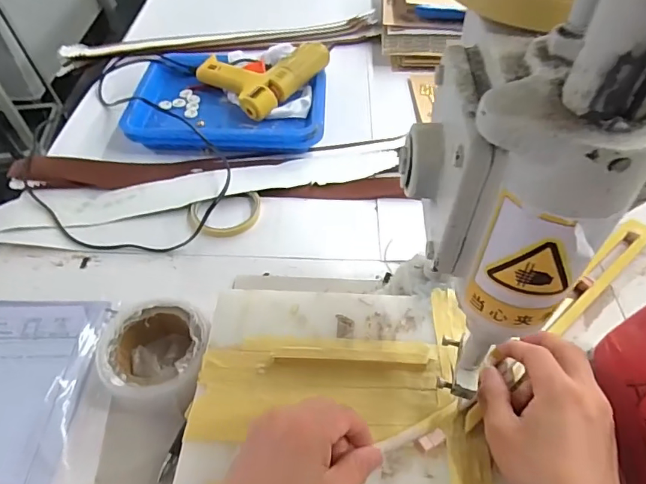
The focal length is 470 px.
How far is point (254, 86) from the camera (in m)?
0.726
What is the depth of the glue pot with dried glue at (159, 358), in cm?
45.5
